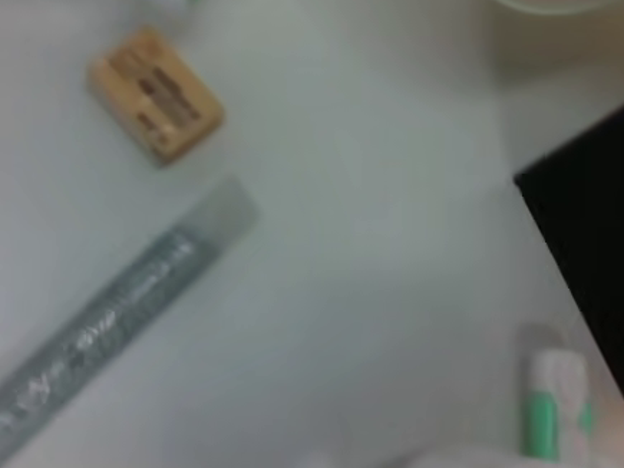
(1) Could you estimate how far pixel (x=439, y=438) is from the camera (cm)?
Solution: 23.3
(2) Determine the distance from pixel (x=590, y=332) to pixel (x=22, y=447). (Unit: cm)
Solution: 15.5
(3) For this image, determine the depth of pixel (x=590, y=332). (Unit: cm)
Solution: 25.2
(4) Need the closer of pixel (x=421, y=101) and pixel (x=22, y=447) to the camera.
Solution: pixel (x=22, y=447)
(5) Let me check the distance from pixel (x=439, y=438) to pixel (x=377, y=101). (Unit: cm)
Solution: 9.6
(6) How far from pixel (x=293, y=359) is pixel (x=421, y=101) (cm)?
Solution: 8.6
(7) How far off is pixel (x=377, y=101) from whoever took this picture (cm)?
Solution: 25.4
